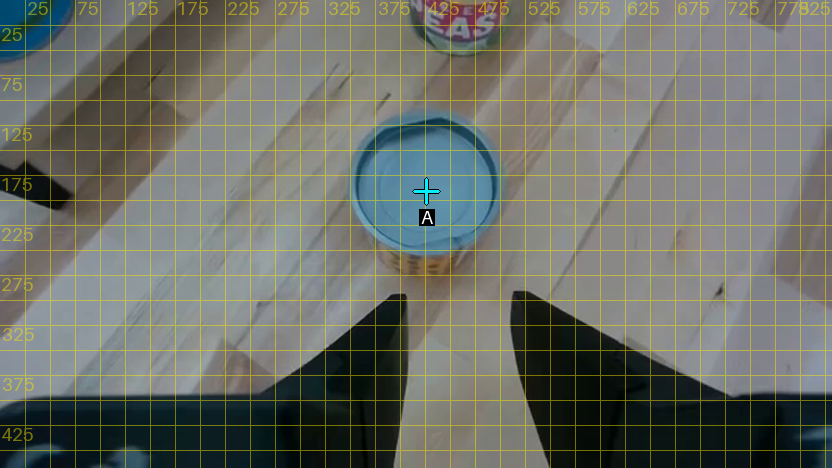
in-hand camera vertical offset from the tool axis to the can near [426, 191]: 12 mm up
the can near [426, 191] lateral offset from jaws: 7 mm left
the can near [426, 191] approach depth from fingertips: 82 mm
